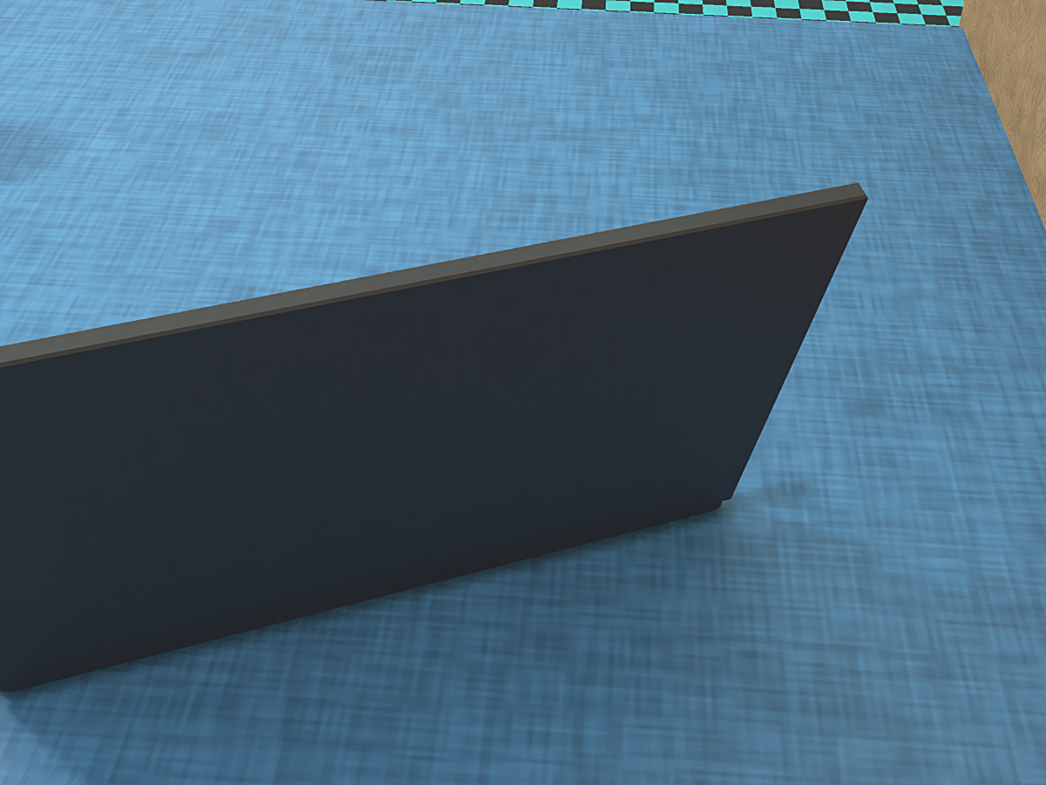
The range from the camera to the laptop located at (390, 428) is 20.5 inches.
In the real scene, point (193, 640) and the laptop located at (390, 428) are separated by 6.1 inches, point to point.
The range from the camera to point (859, 638) is 24.2 inches.
Comparing point (193, 640) and point (11, 339), the more distant object is point (11, 339).
Looking through the camera, point (124, 631) is about 22.7 inches away.
Seen from the camera, point (206, 561) lies at a depth of 21.7 inches.
As far as I can tell, point (630, 518) is 25.7 inches from the camera.
The distance from the camera to point (219, 51) is 41.6 inches.
